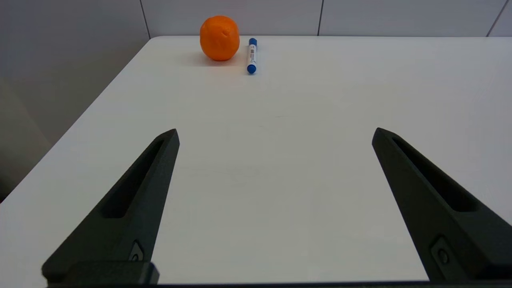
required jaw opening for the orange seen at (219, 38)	7.0cm
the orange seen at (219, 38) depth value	45.3cm
